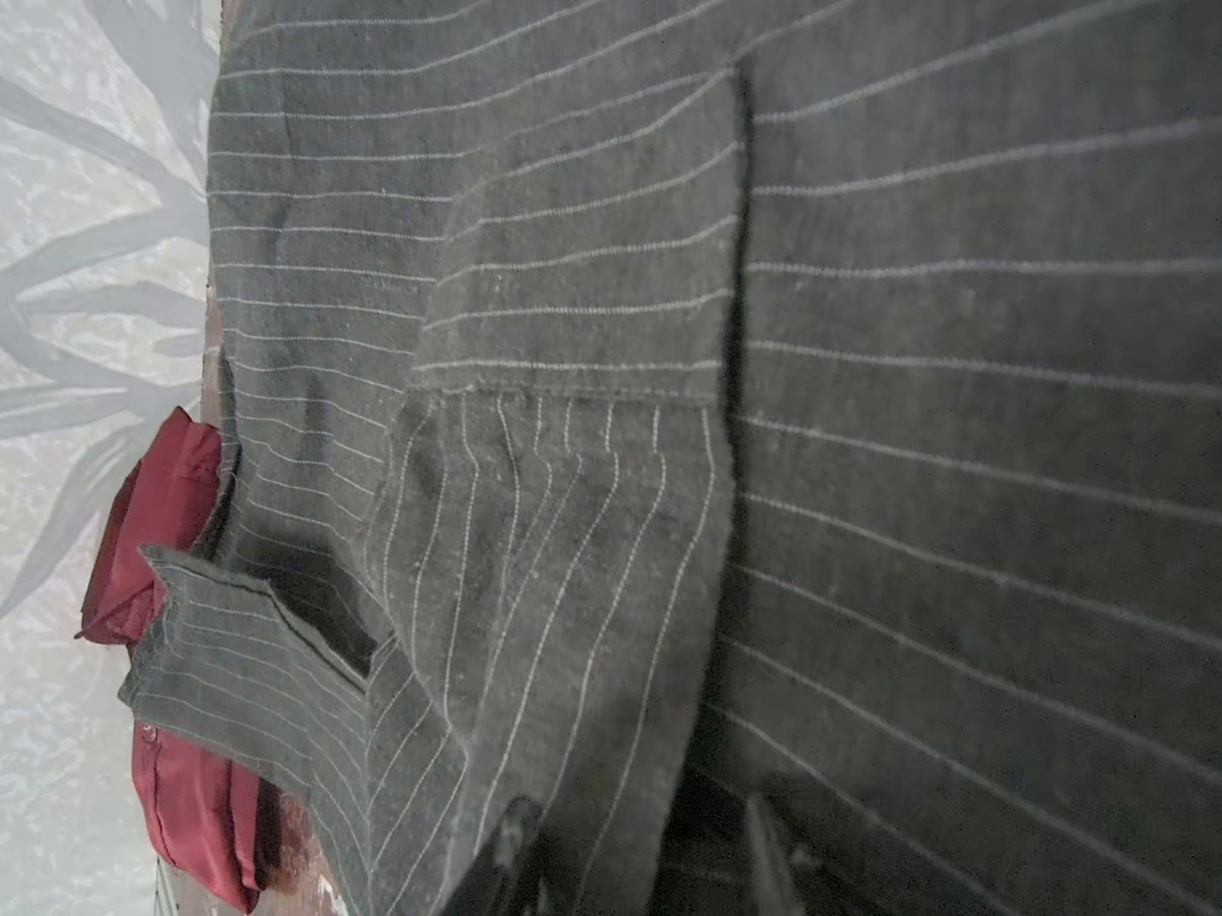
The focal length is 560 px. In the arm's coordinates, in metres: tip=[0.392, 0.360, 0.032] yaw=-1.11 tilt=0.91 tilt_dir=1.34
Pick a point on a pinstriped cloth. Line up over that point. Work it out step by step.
Pinstriped cloth: at (840, 382)
Where the gripper would land: (627, 822)
Error right in the image ≈ 0.034 m
Error up in the image ≈ 0.066 m
Image right, in the arm's axes = (cos(yaw), sin(yaw)) = (cos(-1.11), sin(-1.11)) = (0.445, -0.896)
Image up, in the arm's axes = (-sin(yaw), cos(yaw)) = (0.896, 0.445)
Move = error right × image right + error up × image up = 0.034 × (0.445, -0.896) + 0.066 × (0.896, 0.445) = (0.074, -0.001) m
Goal = tip + move = (0.392, 0.360) + (0.074, -0.001) = (0.466, 0.359) m
Length of the move = √(0.074² + (-0.001)²) = 0.074 m
Lined up before moving (within 0.02 m)? 0.074 ≥ 0.02, so no
